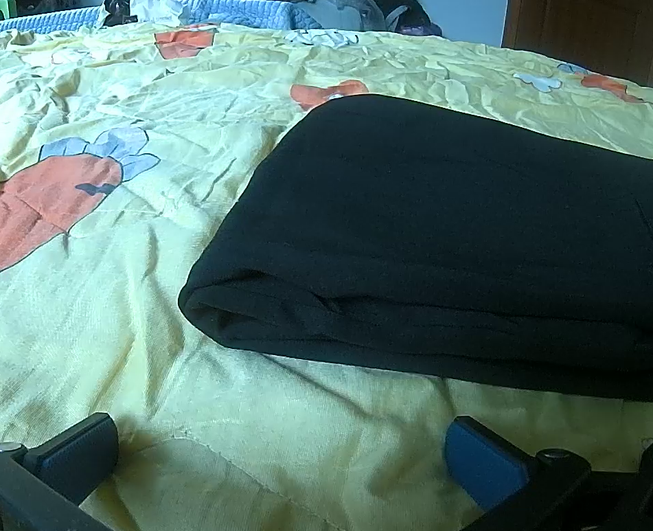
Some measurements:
Seen from the camera, the spot at pixel <397, 7> lies at a depth of 2093 mm.
Seen from the camera, the spot at pixel <465, 159> lies at a depth of 269 mm.
Seen from the camera, the spot at pixel <242, 260> lies at a depth of 170 mm.
Seen from the camera, the spot at pixel <594, 428> lies at a depth of 153 mm.
Seen from the camera, the spot at pixel <382, 17> lies at a depth of 2038 mm.
Seen from the camera, the spot at pixel <413, 194> lies at a depth of 226 mm.
